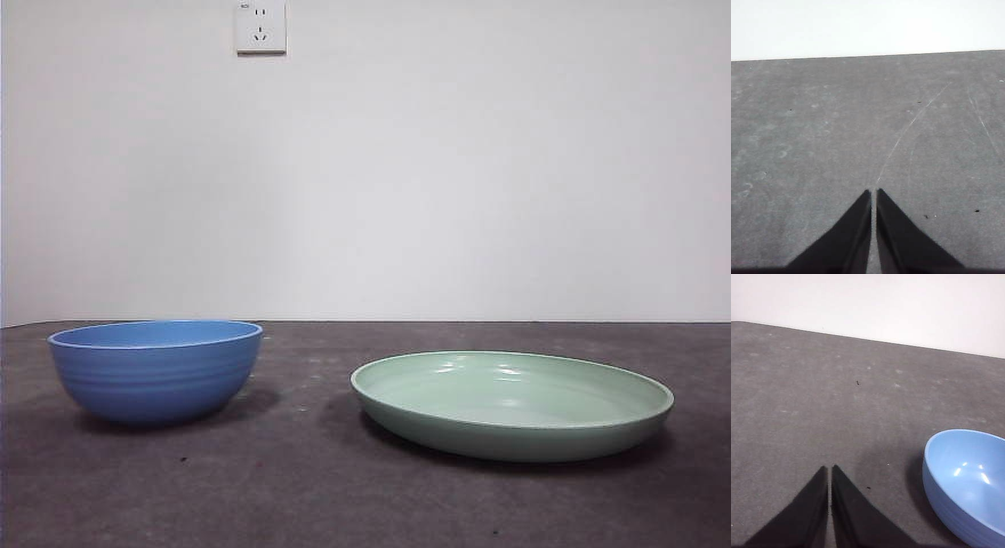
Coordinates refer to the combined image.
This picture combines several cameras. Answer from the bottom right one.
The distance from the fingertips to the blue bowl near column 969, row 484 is 23 cm.
